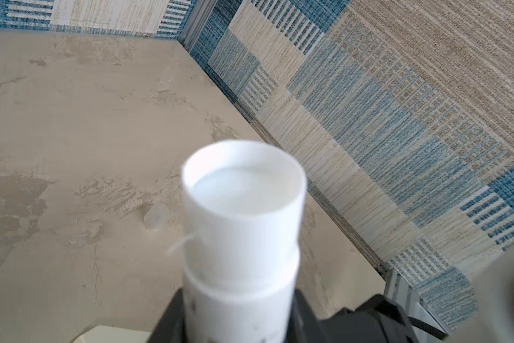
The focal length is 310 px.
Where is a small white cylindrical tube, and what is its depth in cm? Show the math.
Position in the image: (233, 323)
Opposite edges: (184, 277), (295, 277)
Span in the image = 295 - 184 = 111 px
Actual span: about 2.3 cm
Depth = focal length * actual span / span in the image = 310 * 2.3 / 111 = 6.4 cm
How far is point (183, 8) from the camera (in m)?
0.783
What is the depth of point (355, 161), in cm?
66.9
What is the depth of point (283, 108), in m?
0.747
